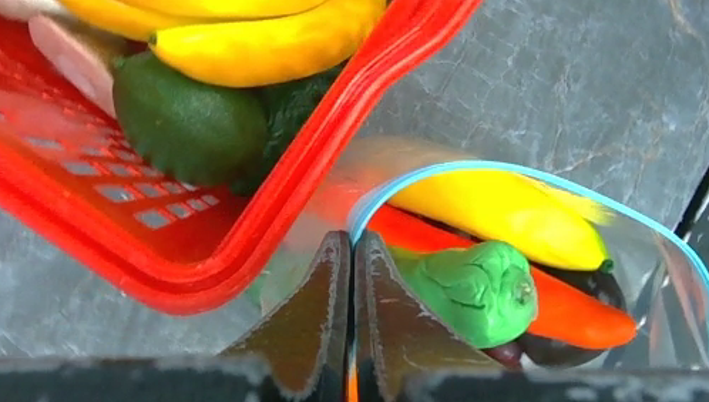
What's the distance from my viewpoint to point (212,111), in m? Approximately 0.307 m.
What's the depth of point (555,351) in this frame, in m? Point (555,351) sits about 0.267 m away.
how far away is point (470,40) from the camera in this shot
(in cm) Close to 42.6 cm.
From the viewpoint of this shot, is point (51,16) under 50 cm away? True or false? true
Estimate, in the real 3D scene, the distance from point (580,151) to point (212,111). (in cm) Around 25.9 cm.
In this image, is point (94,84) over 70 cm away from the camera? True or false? false
